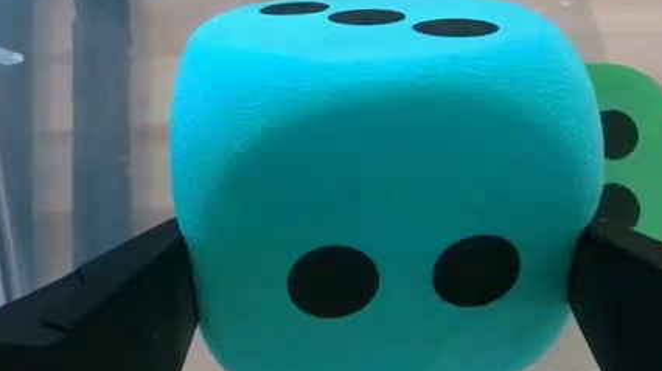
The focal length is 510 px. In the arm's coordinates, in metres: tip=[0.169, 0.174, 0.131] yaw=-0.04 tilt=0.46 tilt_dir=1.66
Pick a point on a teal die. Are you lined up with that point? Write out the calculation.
Teal die: at (381, 196)
Spot straight below the gripper: (386, 225)
Offset right in the image ≈ -0.001 m
Offset up in the image ≈ 0.006 m
Image right, in the arm's axes = (cos(yaw), sin(yaw)) = (cos(-0.04), sin(-0.04)) = (0.999, -0.040)
Image up, in the arm's axes = (-sin(yaw), cos(yaw)) = (0.040, 0.999)
Move = offset right × image right + offset up × image up = -0.001 × (0.999, -0.040) + 0.006 × (0.040, 0.999) = (-0.001, 0.006) m
New position = tip + move = (0.169, 0.174) + (-0.001, 0.006) = (0.168, 0.180) m
Length of the move = √((-0.001)² + 0.006²) = 0.006 m
Lined up (within 0.02 m)? 0.006 < 0.02, so yes
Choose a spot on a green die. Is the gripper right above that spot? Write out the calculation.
Green die: at (639, 157)
Spot straight below the gripper: (386, 225)
Offset right in the image ≈ 0.086 m
Offset up in the image ≈ 0.017 m
Image right, in the arm's axes = (cos(yaw), sin(yaw)) = (cos(-0.04), sin(-0.04)) = (0.999, -0.040)
Image up, in the arm's axes = (-sin(yaw), cos(yaw)) = (0.040, 0.999)
Move = offset right × image right + offset up × image up = 0.086 × (0.999, -0.040) + 0.017 × (0.040, 0.999) = (0.087, 0.014) m
New position = tip + move = (0.169, 0.174) + (0.087, 0.014) = (0.256, 0.188) m
Length of the move = √(0.087² + 0.014²) = 0.088 m
Lined up (within 0.02 m)? 0.088 ≥ 0.02, so no
